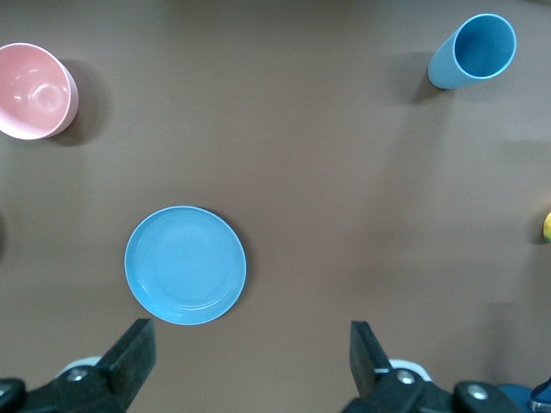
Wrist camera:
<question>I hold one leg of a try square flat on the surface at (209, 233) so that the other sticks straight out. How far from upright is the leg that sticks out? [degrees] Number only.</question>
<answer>6</answer>
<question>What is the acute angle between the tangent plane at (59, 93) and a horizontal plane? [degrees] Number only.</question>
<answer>7</answer>
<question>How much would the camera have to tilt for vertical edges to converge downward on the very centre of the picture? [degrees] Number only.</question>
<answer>7</answer>
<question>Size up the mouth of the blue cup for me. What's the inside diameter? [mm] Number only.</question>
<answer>75</answer>
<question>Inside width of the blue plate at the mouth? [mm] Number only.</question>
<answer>188</answer>
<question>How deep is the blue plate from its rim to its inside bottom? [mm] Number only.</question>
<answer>16</answer>
